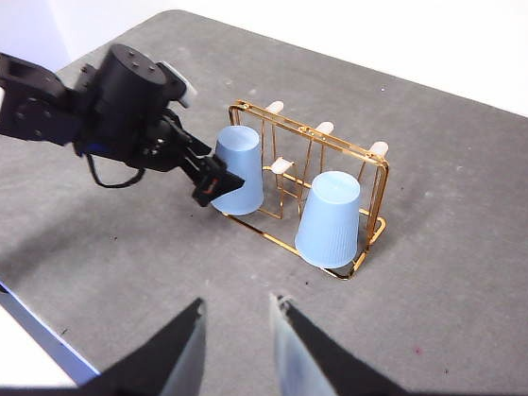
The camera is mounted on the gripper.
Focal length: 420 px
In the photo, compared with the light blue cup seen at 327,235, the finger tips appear lower.
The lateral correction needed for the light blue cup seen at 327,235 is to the right.
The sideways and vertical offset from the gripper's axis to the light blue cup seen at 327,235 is 3.8in to the right and 4.8in down.
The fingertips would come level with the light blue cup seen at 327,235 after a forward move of 14.3in.
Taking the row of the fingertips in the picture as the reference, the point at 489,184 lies above it.
